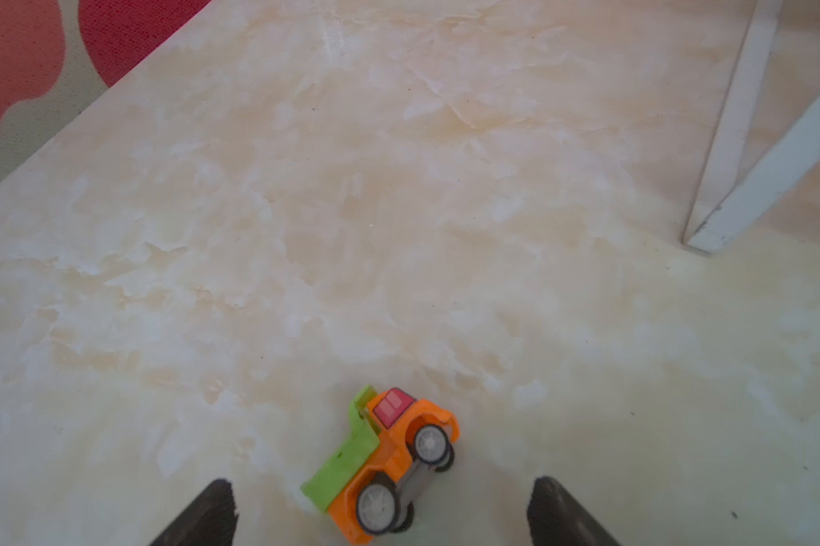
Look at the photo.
Determine the axial distance between the fingertips and the orange-bodied truck at pixel (366, 485). Report lengths in cm. Number only. 1.4
What lateral offset separates the orange-bodied truck at pixel (366, 485) from the gripper's fingertips? Report lengths in cm. Number only. Positive means right. -0.3
